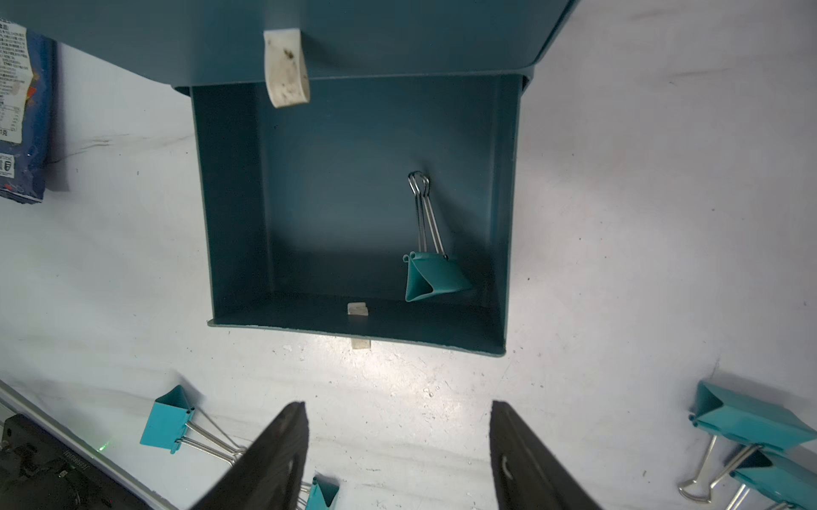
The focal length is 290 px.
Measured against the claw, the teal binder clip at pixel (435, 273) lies right.
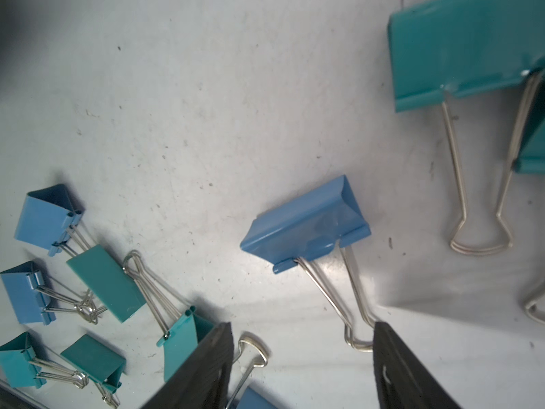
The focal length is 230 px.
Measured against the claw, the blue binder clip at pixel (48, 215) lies left.
